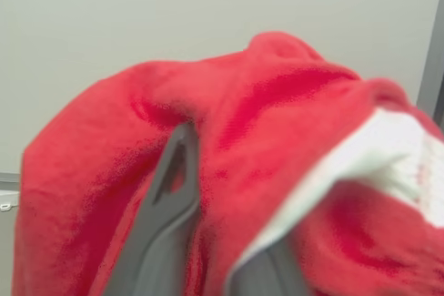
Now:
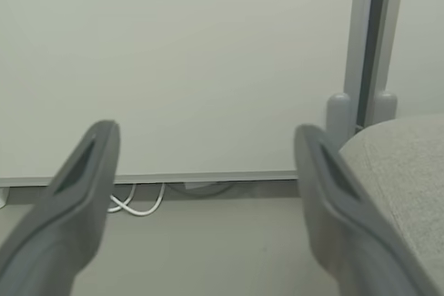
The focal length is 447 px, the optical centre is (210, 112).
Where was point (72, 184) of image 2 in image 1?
on the gripper
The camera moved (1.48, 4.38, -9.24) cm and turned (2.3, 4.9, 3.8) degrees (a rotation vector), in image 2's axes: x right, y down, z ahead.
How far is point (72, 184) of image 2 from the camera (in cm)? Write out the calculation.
Same point in image 1: it moves with the camera, so can't triangulate
Depth by eye ≈ 8.8 cm
